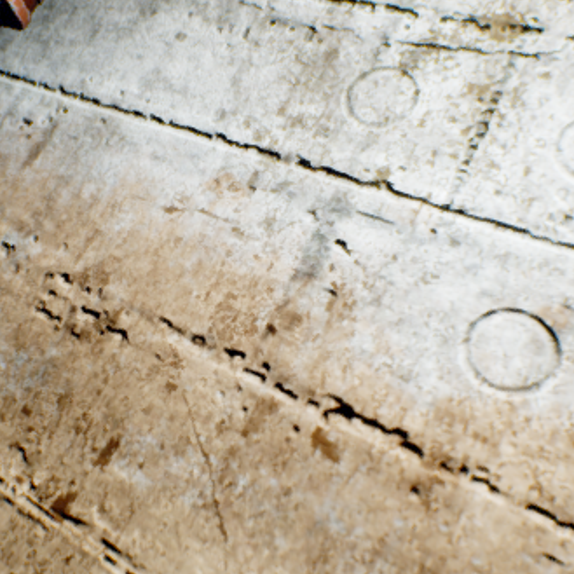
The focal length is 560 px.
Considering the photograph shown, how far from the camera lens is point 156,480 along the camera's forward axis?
0.80 metres

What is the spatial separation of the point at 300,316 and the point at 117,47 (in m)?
0.69

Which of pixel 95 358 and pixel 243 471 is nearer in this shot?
pixel 243 471

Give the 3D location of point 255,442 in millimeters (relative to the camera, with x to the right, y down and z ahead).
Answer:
(-49, 223, 797)

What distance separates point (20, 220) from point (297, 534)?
0.74 metres

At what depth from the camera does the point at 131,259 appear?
934 millimetres

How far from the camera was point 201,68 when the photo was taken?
1047 mm

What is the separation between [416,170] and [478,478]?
455 millimetres

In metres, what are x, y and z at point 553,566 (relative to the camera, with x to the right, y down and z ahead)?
(0.31, 0.33, 0.70)

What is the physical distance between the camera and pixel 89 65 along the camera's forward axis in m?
1.10

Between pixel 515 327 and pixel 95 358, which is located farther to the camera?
pixel 95 358

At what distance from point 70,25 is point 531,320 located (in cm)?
105

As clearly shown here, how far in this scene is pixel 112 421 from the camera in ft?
2.76

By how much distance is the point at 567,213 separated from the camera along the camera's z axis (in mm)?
839

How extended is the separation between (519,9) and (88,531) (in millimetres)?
1061

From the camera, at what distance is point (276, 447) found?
0.79 metres

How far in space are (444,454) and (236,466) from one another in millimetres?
279

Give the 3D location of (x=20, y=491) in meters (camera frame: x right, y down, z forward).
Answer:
(-0.42, 0.32, 0.83)

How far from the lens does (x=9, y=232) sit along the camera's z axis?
1.00 m

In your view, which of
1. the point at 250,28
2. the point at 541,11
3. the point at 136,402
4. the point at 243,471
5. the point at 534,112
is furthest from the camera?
the point at 250,28

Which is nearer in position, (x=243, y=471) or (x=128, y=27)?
(x=243, y=471)

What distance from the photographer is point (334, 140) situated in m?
0.94

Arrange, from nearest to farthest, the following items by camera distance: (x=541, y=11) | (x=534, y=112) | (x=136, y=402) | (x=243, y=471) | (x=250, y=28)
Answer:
(x=243, y=471) → (x=136, y=402) → (x=534, y=112) → (x=541, y=11) → (x=250, y=28)
